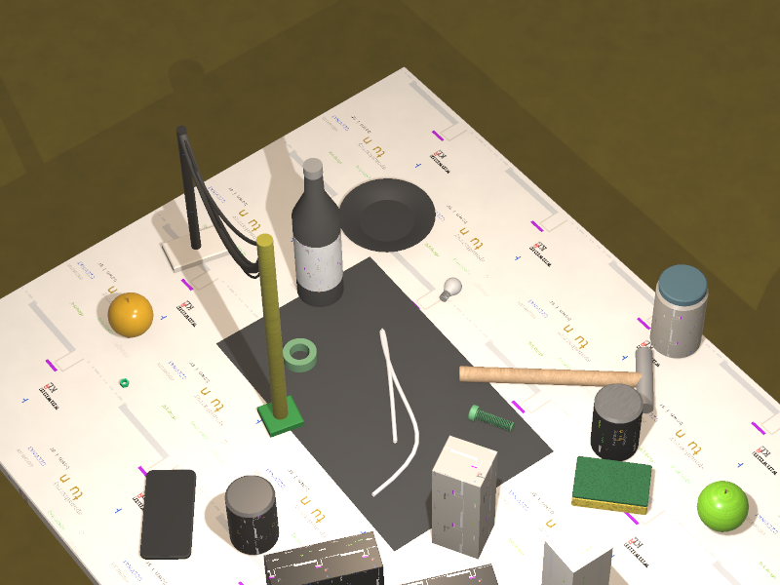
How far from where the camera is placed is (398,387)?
3498 millimetres

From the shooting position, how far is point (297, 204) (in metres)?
3.467

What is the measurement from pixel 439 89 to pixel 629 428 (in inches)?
78.49

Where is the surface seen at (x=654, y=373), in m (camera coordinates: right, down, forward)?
(0.417, 0.128, 3.515)

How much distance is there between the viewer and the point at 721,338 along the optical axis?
15.526 ft

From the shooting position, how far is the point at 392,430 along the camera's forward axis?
11.316 ft

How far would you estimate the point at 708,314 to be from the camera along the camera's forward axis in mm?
4774

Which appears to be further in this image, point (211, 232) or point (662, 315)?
point (211, 232)

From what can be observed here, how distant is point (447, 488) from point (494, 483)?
8.7 cm

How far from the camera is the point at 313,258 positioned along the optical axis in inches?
138.31

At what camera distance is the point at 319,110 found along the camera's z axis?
203.33 inches

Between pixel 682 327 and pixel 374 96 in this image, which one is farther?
pixel 374 96

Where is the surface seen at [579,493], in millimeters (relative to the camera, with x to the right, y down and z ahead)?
(284, 302, 3342)

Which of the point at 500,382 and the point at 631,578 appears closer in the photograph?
the point at 631,578

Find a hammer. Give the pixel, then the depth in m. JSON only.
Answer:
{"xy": [572, 376], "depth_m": 3.484}

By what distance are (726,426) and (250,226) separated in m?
0.861

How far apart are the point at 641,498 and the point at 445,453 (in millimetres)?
338

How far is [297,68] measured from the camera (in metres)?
5.250

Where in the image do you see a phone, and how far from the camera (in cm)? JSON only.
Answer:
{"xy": [168, 515], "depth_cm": 335.3}
